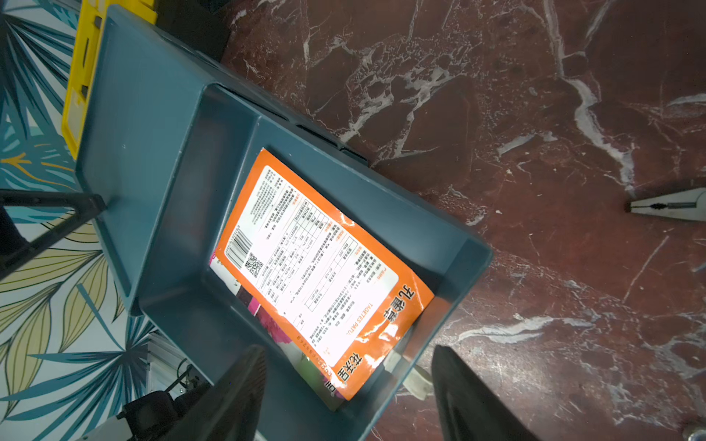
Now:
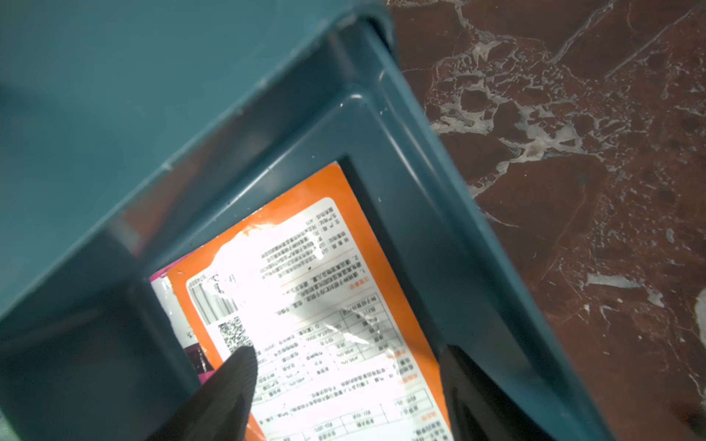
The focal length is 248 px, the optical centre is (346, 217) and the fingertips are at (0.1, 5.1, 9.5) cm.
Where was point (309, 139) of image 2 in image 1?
[250, 146]
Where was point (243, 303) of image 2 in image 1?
[250, 244]
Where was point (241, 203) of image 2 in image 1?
[235, 196]
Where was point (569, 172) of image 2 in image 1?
[451, 93]
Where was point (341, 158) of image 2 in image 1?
[266, 146]
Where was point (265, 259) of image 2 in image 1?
[252, 214]
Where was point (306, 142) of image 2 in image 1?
[250, 148]
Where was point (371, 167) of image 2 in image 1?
[282, 144]
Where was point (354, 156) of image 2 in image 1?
[271, 143]
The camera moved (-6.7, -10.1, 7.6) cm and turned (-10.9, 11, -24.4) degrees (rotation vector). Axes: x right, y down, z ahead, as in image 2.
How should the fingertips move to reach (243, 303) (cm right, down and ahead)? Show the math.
Same point in image 1: (250, 244)
Lens distortion: small
Without the rotation = (250, 244) rotated by (10.9, -11, 24.4) degrees = (197, 140)
Disparity in y = 140 − 303 = -163 px
Pixels from centre = 140 − 217 = -77 px
Depth = (focal length × move down − pixels from centre × move ahead) ÷ disparity = (248 × (-10.1) − (-77) × 7.6) ÷ (-163) = (-2504.8 − (-585.2)) ÷ (-163) = -1919.6 ÷ (-163) = 11.8 cm
Right of the camera ≈ -4.9 cm
Down from the camera ≈ 3.9 cm
From the fingertips = (right, down, depth) − fingertips = (-4.9, 3.9, 11.8) − (0.1, 5.1, 9.5) = (-5.0, -1.2, 2.3) cm
If I closed now, would that point be between the fingertips? no
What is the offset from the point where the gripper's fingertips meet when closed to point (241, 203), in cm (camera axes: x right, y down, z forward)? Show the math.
Same point in image 1: (235, 196)
Lens distortion: small
Without the rotation = (235, 196) rotated by (10.9, -11, 24.4) degrees = (198, 79)
Disparity in y = 79 − 203 = -124 px
Pixels from centre = 79 − 217 = -138 px
Depth = (focal length × move down − pixels from centre × move ahead) ÷ disparity = (248 × (-10.1) − (-138) × 7.6) ÷ (-124) = (-2504.8 − (-1048.8)) ÷ (-124) = -1456 ÷ (-124) = 11.7 cm
Right of the camera = (x − centre x) × depth ÷ focal length = (241 − 346) × 11.7 ÷ 248 = -5.0 cm
Down from the camera = (y − centre y) × depth ÷ focal length = (203 − 217) × 11.7 ÷ 248 = -0.7 cm
From the fingertips = (right, down, depth) − fingertips = (-5.0, -0.7, 11.7) − (0.1, 5.1, 9.5) = (-5.1, -5.8, 2.2) cm
If I closed now, would that point be between the fingertips? no
